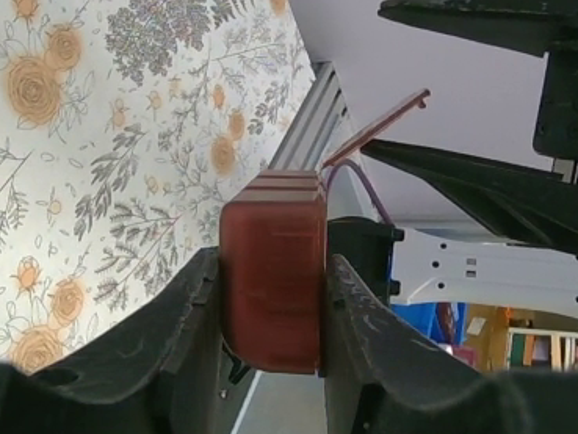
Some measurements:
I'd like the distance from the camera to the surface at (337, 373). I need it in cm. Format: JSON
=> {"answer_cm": 10.2}
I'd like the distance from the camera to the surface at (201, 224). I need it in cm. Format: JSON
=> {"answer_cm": 54.9}
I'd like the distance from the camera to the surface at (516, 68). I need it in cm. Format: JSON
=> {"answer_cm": 73.3}
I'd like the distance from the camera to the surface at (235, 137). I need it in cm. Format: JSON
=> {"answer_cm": 59.9}
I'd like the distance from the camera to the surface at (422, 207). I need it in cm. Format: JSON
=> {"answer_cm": 94.5}
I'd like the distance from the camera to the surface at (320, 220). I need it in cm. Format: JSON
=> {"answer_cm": 12.8}
